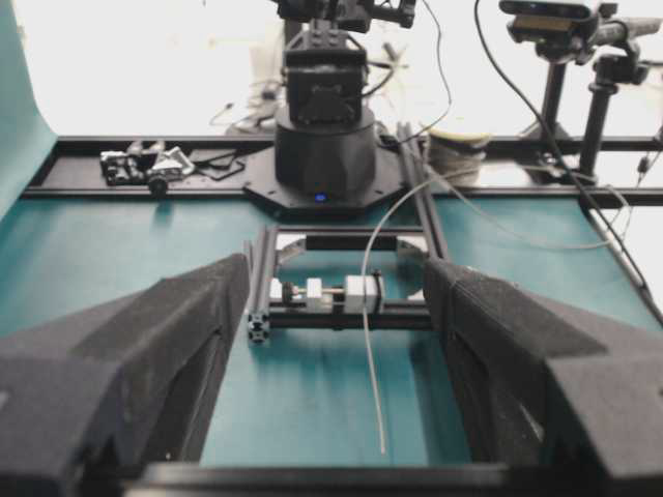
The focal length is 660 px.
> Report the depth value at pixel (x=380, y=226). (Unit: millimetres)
693
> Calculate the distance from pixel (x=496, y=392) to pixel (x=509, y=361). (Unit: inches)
1.1
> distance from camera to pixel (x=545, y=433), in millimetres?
93
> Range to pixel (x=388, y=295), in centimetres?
63.5
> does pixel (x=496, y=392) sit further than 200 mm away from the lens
no
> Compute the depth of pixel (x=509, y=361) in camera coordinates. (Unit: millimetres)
105
